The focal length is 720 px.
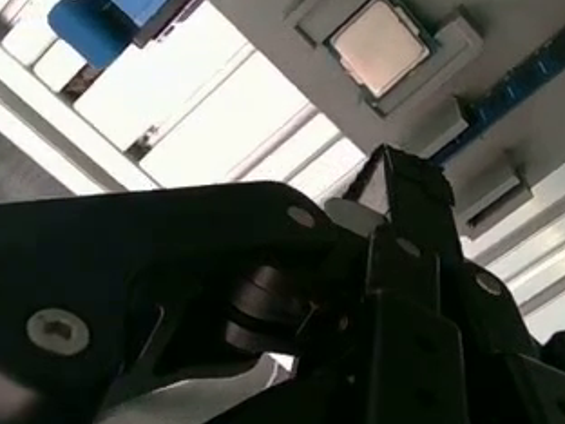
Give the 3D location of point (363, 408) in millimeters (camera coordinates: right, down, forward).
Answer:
(9, 22, 78)

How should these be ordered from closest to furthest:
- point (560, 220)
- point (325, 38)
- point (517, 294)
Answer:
point (325, 38), point (560, 220), point (517, 294)

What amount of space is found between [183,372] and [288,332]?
17 millimetres

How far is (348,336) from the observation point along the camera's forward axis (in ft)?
0.330

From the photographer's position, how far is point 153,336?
0.099 meters

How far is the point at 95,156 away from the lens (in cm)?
36.0

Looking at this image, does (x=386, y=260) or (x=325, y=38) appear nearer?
(x=386, y=260)

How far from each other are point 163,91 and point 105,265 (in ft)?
0.866

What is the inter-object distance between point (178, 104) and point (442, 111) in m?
0.122

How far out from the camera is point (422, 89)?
0.307 meters

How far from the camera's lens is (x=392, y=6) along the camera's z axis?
0.968 ft

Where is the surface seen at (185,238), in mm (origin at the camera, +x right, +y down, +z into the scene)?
(-13, 4, 97)

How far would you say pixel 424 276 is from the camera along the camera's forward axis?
11.2 centimetres

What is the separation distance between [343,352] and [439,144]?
0.222 m

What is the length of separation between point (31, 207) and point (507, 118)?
26.5 centimetres

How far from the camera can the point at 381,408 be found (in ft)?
0.251

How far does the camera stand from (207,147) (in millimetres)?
353

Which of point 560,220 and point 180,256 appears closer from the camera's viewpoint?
point 180,256

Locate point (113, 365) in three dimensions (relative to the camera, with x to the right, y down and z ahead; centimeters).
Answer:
(-1.7, 1.6, 7.5)

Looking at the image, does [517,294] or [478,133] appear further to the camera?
[517,294]

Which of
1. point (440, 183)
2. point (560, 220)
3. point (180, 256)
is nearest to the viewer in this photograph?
point (180, 256)

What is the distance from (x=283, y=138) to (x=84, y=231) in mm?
259

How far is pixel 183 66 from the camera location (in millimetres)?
334
